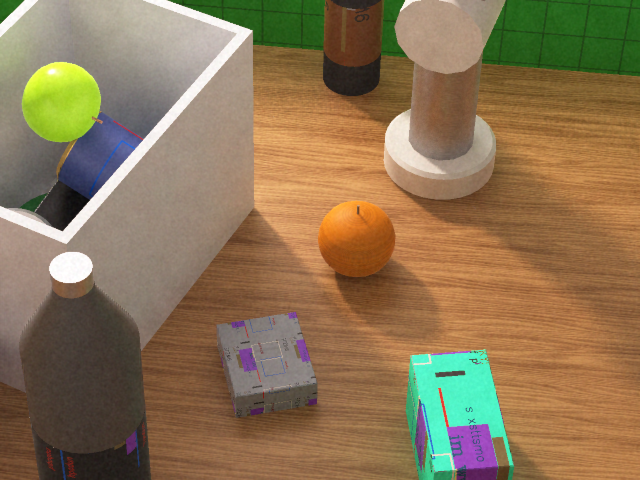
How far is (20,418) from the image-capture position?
1.543m

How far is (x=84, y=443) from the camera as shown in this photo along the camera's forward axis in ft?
4.320

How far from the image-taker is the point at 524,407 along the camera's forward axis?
1.563 metres

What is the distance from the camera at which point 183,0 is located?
2112 mm

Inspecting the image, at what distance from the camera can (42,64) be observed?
1646 mm

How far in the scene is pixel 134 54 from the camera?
5.427 ft

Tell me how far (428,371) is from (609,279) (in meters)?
0.268

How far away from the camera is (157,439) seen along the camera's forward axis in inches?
60.25

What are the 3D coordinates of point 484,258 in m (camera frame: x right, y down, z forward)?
(0.157, 0.018, 1.689)

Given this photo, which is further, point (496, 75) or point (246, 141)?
point (496, 75)

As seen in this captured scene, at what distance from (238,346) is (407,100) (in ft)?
1.318

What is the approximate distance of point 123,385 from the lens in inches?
50.87

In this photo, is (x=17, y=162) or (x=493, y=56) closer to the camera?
(x=17, y=162)

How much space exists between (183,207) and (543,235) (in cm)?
36.5

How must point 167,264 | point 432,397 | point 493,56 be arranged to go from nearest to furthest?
1. point 432,397
2. point 167,264
3. point 493,56

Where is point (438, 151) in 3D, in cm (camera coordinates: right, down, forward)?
(11.5, -8.6, 172.4)

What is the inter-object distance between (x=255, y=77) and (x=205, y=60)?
0.256 metres
